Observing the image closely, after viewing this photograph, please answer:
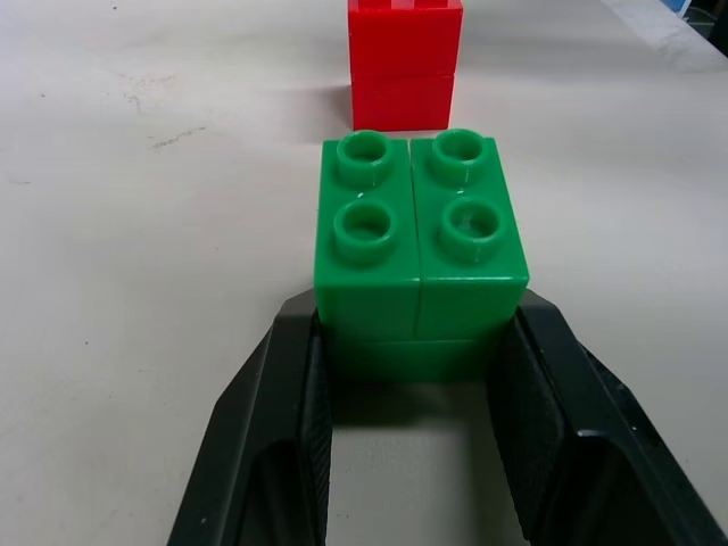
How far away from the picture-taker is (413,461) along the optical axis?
78 millimetres

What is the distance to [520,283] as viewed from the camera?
0.225 feet

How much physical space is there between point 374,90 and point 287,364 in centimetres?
9.6

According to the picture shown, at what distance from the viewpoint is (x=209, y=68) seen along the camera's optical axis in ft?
0.553

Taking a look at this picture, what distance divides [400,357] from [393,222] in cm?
2.9

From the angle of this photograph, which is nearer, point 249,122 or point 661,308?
point 661,308

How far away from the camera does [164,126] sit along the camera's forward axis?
146 mm

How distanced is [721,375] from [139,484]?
11.1 centimetres

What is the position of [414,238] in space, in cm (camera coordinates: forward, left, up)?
(7.4, -0.8, 0.6)

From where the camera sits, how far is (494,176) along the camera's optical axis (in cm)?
8.2

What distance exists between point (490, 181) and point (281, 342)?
47 millimetres

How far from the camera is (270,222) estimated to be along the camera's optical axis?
117mm

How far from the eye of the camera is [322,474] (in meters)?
0.076

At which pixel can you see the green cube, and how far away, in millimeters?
(424, 245), 73 millimeters

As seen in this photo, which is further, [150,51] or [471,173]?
[150,51]

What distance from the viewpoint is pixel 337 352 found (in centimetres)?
8.5

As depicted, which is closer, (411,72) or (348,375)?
(348,375)

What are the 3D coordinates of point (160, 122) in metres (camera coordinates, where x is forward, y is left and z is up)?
(0.148, 0.067, 0.050)
